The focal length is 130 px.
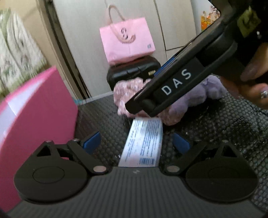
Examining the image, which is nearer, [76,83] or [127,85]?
[127,85]

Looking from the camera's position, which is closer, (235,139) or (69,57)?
(235,139)

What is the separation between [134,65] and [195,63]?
0.714 meters

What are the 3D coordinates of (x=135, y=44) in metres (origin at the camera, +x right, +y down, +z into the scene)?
(0.001, -0.369, 0.721)

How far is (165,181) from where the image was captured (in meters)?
0.047

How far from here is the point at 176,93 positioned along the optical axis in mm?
91

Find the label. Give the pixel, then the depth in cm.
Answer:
[144,144], 13.8 cm

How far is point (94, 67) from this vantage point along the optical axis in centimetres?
86.9

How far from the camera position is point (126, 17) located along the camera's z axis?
2.371 ft

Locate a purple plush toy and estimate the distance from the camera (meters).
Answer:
(193, 99), 0.168 meters

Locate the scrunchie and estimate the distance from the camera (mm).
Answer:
(124, 95), 192 mm

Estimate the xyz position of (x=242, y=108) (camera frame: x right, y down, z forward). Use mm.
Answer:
(181, 8, 155)

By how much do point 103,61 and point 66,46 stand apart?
1.034 ft

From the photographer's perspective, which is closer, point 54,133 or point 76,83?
point 54,133

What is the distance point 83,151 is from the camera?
8.2 cm

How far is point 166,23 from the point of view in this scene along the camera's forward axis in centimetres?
80.2

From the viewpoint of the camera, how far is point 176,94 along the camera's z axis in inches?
3.61

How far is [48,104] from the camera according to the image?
0.152 m

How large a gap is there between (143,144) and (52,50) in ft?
3.481

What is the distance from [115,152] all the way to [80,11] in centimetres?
89.6
